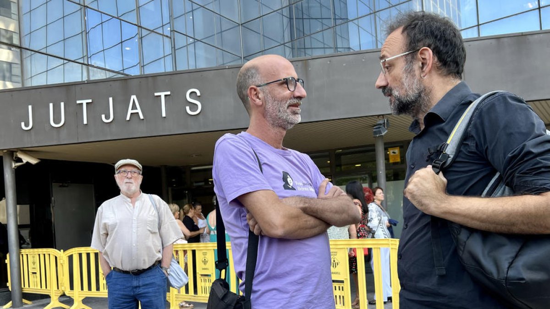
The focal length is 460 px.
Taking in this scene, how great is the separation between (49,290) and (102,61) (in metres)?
9.23

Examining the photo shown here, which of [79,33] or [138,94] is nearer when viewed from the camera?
[138,94]

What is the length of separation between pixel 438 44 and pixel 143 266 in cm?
385

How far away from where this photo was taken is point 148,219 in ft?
16.0

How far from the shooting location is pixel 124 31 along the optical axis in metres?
17.4

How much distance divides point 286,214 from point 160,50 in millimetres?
18739

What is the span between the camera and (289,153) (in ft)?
7.98

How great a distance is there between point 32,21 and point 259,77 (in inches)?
531

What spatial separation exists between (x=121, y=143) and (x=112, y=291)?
19.6 ft

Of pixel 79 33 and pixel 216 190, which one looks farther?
pixel 79 33

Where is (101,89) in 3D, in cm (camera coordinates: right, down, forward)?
(-352, -133, 939)

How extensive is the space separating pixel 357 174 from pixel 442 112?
12176 mm

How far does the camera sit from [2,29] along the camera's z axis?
12227 mm

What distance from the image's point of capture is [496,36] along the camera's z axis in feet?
27.4

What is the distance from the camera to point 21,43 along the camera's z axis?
1260cm

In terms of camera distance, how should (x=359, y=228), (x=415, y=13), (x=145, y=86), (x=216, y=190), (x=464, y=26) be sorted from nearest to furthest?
(x=415, y=13)
(x=216, y=190)
(x=359, y=228)
(x=145, y=86)
(x=464, y=26)

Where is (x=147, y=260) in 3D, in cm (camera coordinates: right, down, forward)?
(-130, 108, 471)

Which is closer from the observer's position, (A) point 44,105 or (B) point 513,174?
(B) point 513,174

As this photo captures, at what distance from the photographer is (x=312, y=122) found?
9016 millimetres

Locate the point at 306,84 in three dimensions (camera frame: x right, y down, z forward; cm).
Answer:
(59, -133, 873)

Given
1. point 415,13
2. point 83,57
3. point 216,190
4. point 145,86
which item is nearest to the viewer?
point 415,13

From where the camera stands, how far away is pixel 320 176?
2.63m

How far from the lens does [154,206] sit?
5.03 m
